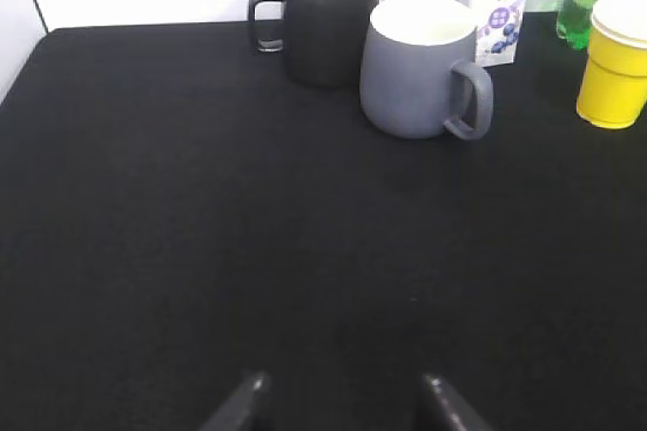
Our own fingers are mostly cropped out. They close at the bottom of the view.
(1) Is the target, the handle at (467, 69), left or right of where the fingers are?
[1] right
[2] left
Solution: 1
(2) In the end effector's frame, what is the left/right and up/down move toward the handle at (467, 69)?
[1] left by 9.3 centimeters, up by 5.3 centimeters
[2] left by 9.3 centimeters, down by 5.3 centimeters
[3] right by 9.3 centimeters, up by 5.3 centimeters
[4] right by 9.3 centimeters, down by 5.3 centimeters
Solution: 3
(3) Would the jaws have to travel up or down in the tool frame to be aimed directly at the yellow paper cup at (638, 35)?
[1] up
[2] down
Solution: 1
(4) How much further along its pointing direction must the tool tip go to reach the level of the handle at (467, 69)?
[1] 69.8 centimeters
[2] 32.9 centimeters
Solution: 2
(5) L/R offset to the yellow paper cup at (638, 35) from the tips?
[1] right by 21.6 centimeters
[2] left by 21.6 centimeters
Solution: 1
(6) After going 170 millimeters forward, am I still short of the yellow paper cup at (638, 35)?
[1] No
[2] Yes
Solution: 2
